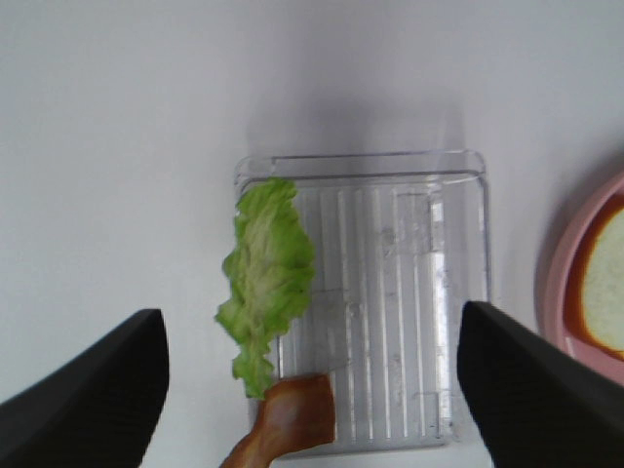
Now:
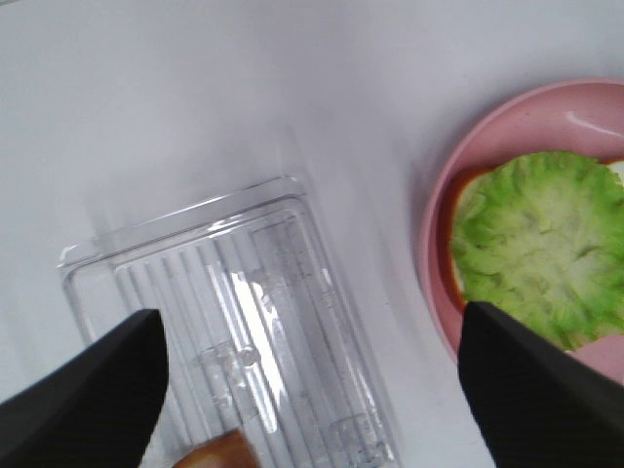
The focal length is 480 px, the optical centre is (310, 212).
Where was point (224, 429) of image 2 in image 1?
[313, 370]
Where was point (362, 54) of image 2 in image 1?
[551, 55]
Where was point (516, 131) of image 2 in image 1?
out of view
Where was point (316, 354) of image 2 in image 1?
[419, 326]
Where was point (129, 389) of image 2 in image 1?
on the gripper
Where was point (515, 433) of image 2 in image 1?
on the gripper
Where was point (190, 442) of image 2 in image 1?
[280, 372]
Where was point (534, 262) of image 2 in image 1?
out of view
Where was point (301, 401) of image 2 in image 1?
[393, 364]
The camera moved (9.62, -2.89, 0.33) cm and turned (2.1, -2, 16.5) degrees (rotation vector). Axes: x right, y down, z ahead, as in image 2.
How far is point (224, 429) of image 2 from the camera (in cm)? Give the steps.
Same point in image 1: (313, 370)
Lens distortion: small
With the camera's turn undone = (313, 370) rotated by (-2.1, 2, -16.5) degrees = (378, 380)
Parallax in x = 378 - 224 = 154 px
Pixels from centre = 378 - 310 = 68 px
Depth = (focal length * move right - pixels from centre * move ahead) / parallax = (480 * 9.62 - 68 * 0.33) / 154 = (4617.6 - 22.44) / 154 = 4595.16 / 154 = 29.8 cm
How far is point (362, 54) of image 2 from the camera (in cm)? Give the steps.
Same point in image 1: (551, 55)
Lens distortion: small
With the camera's turn undone = (551, 55) rotated by (-2.1, 2, -16.5) degrees = (516, 7)
Parallax in x = 516 - 362 = 154 px
Pixels from centre = 516 - 310 = 206 px
Depth = (focal length * move right - pixels from centre * move ahead) / parallax = (480 * 9.62 - 206 * 0.33) / 154 = (4617.6 - 67.98) / 154 = 4549.62 / 154 = 29.5 cm
